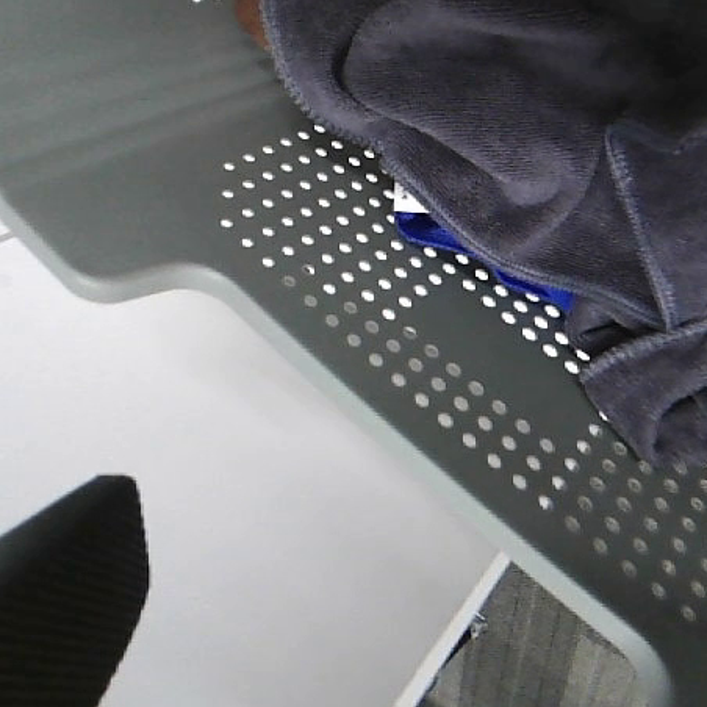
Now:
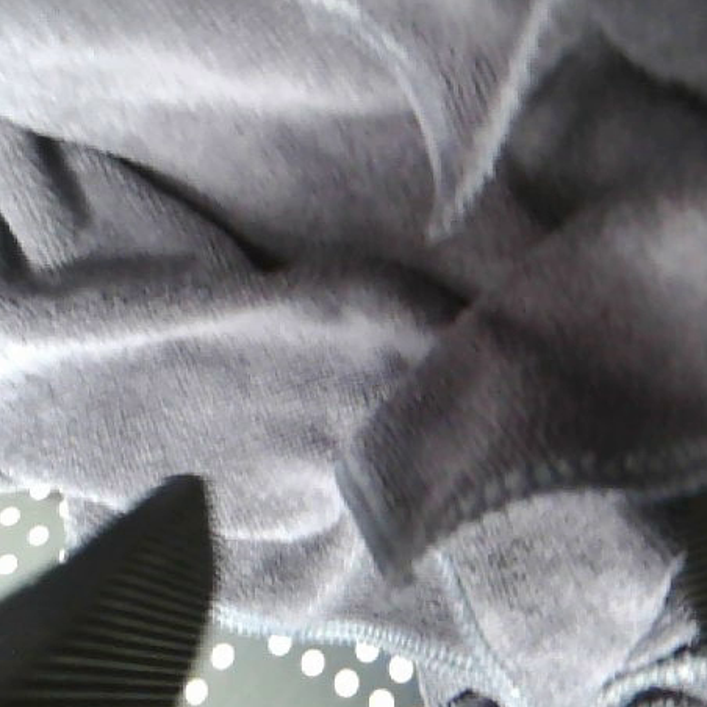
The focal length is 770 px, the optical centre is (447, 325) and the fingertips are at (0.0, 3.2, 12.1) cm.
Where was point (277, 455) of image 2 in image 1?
[539, 139]
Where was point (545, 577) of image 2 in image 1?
[703, 224]
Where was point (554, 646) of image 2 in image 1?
[701, 260]
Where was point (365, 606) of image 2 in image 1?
[546, 260]
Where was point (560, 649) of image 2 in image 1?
[705, 263]
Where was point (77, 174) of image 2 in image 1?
out of view
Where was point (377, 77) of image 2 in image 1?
out of view
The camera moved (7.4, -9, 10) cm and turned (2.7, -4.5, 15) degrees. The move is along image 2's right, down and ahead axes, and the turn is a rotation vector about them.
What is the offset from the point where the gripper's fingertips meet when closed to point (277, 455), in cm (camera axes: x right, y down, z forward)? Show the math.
Match in image 1: (539, 139)
Lens distortion: small
Corrected for the turn = (539, 139) rotated by (-2.7, 4.5, -15) degrees = (552, 150)
Parallax in y = 150 - 455 = -305 px
Pixels from centre = 150 - 325 = -175 px
Depth = (focal length * move down - pixels from centre * move ahead) / parallax = (770 * (-9) - (-175) * 10) / (-305) = (-6930 - (-1750)) / (-305) = -5180 / (-305) = 17.0 cm
Right of the camera = (x - centre x) * depth / focal length = (277 - 447) * 17.0 / 770 = -3.8 cm
Down from the camera = (y - centre y) * depth / focal length = (455 - 325) * 17.0 / 770 = 2.9 cm
From the fingertips = (right, down, depth) - fingertips = (-3.8, 2.9, 17.0) - (0.0, 3.2, 12.1) = (-3.8, -0.3, 4.9) cm
Would closing now pinch that exact spot? no
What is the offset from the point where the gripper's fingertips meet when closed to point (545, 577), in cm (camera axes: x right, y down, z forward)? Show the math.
Match in image 1: (703, 224)
Lens distortion: small
Corrected for the turn = (703, 224) rotated by (-2.7, 4.5, -15) degrees = (738, 186)
Parallax in y = 186 - 577 = -391 px
Pixels from centre = 186 - 325 = -139 px
Depth = (focal length * move down - pixels from centre * move ahead) / parallax = (770 * (-9) - (-139) * 10) / (-391) = (-6930 - (-1390)) / (-391) = -5540 / (-391) = 14.2 cm
Right of the camera = (x - centre x) * depth / focal length = (545 - 447) * 14.2 / 770 = 1.8 cm
Down from the camera = (y - centre y) * depth / focal length = (577 - 325) * 14.2 / 770 = 4.6 cm
From the fingertips = (right, down, depth) - fingertips = (1.8, 4.6, 14.2) - (0.0, 3.2, 12.1) = (1.8, 1.4, 2.1) cm
Would closing now pinch that exact spot? no
